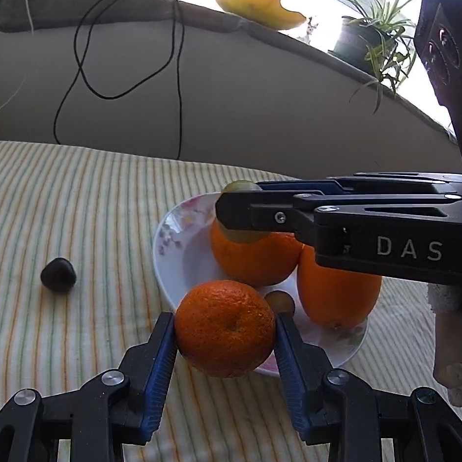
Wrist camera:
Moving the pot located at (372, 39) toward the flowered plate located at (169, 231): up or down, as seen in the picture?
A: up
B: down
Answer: B
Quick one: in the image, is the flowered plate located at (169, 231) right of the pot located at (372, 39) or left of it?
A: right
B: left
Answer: B
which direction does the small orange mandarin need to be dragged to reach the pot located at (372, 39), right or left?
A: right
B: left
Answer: A
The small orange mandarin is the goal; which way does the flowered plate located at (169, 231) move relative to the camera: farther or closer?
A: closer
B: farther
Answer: A
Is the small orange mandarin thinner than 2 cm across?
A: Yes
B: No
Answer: B
